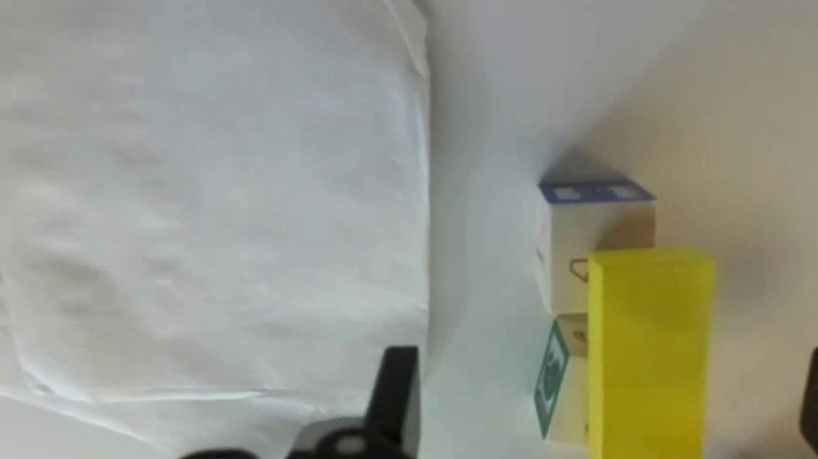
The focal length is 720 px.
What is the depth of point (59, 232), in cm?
21.0
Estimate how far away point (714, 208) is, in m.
0.219
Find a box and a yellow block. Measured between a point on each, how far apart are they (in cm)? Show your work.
Box: pixel (563, 364), depth ≈ 20.4 cm
Yellow block: pixel (650, 284), depth ≈ 17.2 cm
Offset across the image ≈ 2.8 cm
Depth offset = 20.4 − 17.2 = 3.2 cm
Total distance = √(offset across the image² + depth offset²) = √(2.8² + 3.2²) = 4.3 cm
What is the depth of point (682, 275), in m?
0.171
